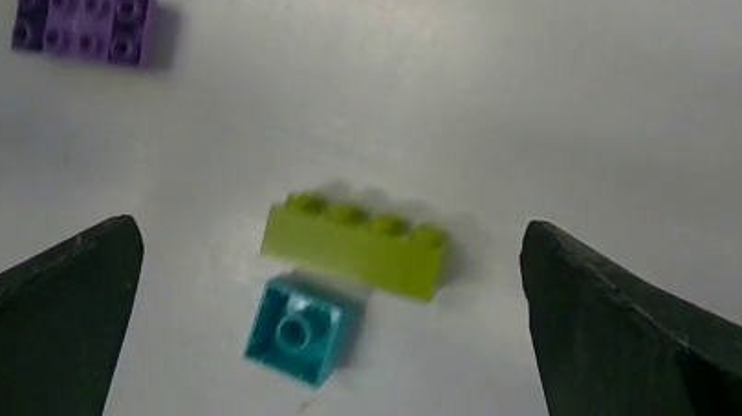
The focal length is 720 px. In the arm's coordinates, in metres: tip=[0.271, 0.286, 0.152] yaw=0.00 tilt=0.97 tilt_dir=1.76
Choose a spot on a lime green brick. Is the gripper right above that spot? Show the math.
Lime green brick: at (378, 251)
Where the gripper would land: (436, 219)
Error right in the image ≈ -0.016 m
Error up in the image ≈ -0.010 m
Image right, in the arm's axes = (cos(yaw), sin(yaw)) = (cos(0.00), sin(0.00)) = (1.000, 0.000)
Image up, in the arm's axes = (-sin(yaw), cos(yaw)) = (0.000, 1.000)
Move = error right × image right + error up × image up = -0.016 × (1.000, 0.000) + (-0.010) × (0.000, 1.000) = (-0.016, -0.010) m
Target = tip + move = (0.271, 0.286) + (-0.016, -0.010) = (0.255, 0.276) m
Length of the move = √((-0.016)² + (-0.010)²) = 0.019 m
Lined up (within 0.02 m)? 0.019 < 0.02, so yes
